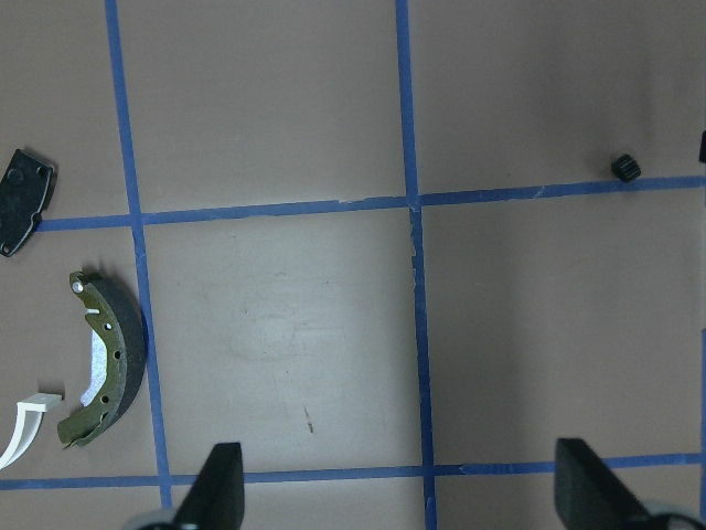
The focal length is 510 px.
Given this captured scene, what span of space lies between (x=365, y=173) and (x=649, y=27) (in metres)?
0.25

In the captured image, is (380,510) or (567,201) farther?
(380,510)

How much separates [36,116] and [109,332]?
0.20 m

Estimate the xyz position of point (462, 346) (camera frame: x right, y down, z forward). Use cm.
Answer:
(9.2, 6.8, 44.1)

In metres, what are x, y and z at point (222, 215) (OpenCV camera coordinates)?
(-0.114, -0.044, 0.437)

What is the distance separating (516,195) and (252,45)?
251mm

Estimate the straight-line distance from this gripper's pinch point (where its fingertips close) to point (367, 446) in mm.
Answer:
312

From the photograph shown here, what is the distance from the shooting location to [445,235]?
16.95 inches

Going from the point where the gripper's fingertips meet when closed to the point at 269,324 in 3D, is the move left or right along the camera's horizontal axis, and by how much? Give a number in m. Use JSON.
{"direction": "left", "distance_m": 0.088}

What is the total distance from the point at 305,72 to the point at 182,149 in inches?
4.79

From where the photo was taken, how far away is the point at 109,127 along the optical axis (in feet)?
1.42

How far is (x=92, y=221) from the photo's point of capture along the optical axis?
443 millimetres

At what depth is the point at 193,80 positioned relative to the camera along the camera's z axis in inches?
16.75

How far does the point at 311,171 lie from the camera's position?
0.43 metres

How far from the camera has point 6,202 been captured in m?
0.43

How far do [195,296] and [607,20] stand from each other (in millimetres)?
407

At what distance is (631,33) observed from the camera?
405mm

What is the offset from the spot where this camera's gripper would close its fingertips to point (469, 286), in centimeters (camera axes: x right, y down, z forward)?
(8.4, -4.1, 27.4)

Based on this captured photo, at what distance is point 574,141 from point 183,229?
0.33m

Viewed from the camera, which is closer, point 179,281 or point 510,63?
point 510,63

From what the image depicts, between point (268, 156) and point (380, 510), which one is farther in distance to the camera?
point (380, 510)

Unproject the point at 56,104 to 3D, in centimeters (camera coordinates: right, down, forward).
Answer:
(-25.4, -13.8, 43.3)

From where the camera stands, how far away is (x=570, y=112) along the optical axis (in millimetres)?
414

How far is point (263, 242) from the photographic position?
1.438 ft

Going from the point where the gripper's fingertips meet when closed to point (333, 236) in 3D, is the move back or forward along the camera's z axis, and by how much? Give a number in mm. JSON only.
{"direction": "forward", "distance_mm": 275}
